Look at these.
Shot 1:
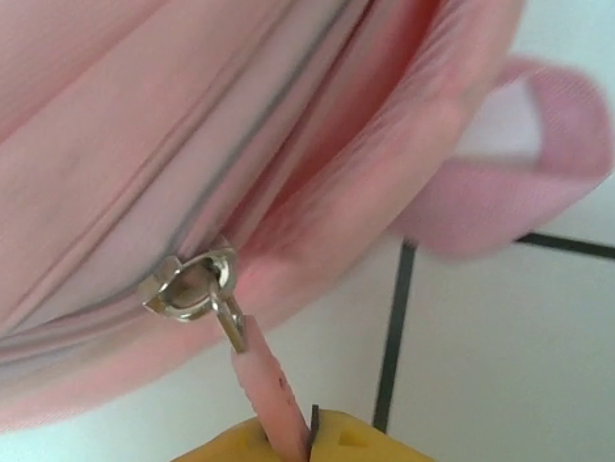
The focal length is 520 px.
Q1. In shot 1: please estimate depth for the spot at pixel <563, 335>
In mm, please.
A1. 132 millimeters.

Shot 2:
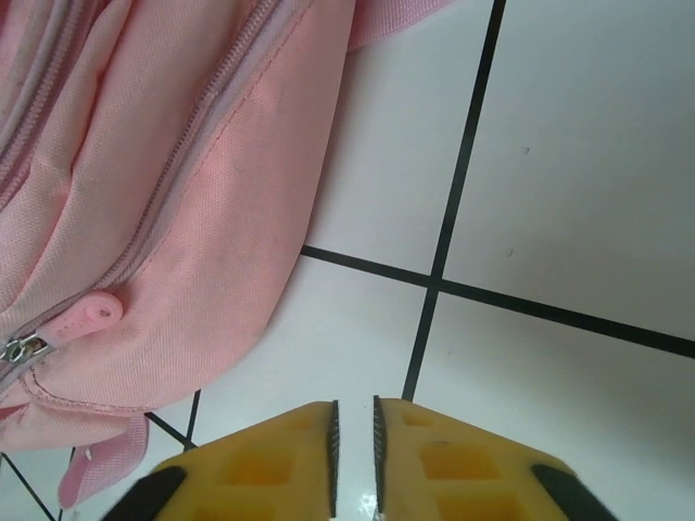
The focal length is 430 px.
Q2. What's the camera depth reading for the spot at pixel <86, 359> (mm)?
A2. 151 millimeters.

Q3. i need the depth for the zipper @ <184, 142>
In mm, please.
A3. 130 millimeters.

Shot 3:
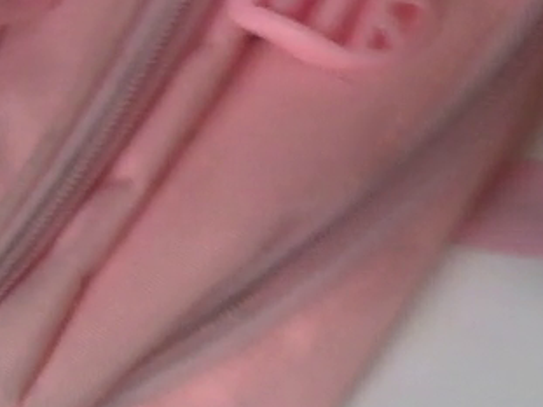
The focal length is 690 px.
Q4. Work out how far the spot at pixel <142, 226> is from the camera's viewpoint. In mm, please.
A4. 159 millimeters.

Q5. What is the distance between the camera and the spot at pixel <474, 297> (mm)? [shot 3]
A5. 179 millimeters.

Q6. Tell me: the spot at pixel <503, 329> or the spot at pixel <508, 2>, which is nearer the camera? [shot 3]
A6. The spot at pixel <508, 2>.

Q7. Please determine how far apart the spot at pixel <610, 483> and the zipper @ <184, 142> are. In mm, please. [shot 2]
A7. 149 millimeters.

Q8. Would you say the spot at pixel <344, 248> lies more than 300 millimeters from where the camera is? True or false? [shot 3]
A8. False.

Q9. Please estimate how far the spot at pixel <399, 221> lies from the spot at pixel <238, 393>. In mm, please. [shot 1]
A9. 62 millimeters.

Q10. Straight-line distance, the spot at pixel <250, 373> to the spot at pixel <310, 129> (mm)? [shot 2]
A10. 101 millimeters.

